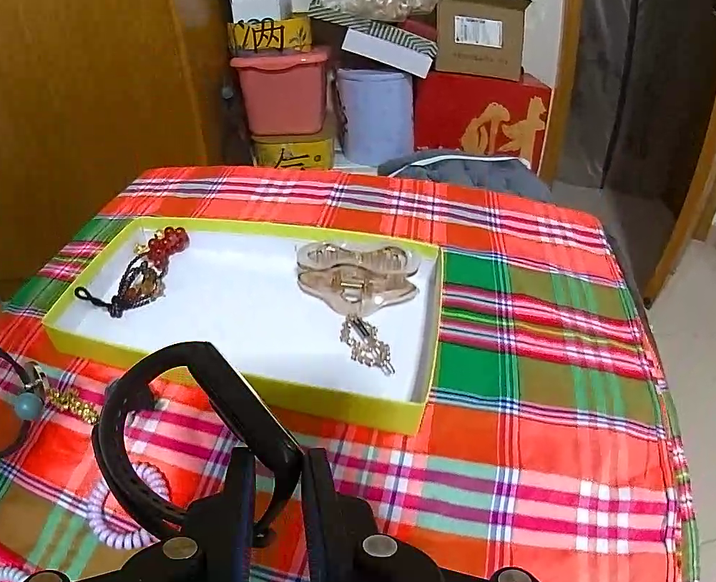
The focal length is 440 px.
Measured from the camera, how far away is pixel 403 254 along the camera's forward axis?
12.62 inches

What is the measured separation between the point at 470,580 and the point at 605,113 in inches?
75.09

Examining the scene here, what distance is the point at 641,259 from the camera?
53.28 inches

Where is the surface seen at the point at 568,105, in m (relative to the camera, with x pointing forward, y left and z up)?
(1.215, -0.695, 0.606)

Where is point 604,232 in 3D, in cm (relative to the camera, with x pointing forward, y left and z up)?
(43.9, -28.1, 7.4)

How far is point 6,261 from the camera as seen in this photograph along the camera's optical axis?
0.930 m

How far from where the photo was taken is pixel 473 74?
1.045 m

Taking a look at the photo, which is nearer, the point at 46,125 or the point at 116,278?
the point at 116,278

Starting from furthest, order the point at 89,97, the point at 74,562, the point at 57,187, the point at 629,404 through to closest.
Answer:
the point at 57,187 > the point at 89,97 > the point at 629,404 > the point at 74,562

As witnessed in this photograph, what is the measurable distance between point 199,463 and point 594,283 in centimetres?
36.0

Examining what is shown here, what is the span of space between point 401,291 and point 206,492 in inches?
7.48

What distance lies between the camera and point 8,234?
2.856 feet

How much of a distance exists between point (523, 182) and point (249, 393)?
0.968m

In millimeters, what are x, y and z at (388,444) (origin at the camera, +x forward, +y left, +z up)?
(244, -19, -88)

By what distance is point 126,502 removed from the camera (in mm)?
105

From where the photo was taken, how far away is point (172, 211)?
0.437 meters

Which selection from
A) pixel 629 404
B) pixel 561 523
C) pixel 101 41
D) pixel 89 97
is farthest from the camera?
pixel 89 97

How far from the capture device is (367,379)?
0.280 m

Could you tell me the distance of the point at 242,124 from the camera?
98.4 cm

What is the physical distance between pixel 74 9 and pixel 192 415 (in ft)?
2.561

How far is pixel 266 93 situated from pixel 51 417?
88.9 cm

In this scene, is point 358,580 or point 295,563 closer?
point 358,580

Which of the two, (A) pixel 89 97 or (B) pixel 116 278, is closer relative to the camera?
(B) pixel 116 278
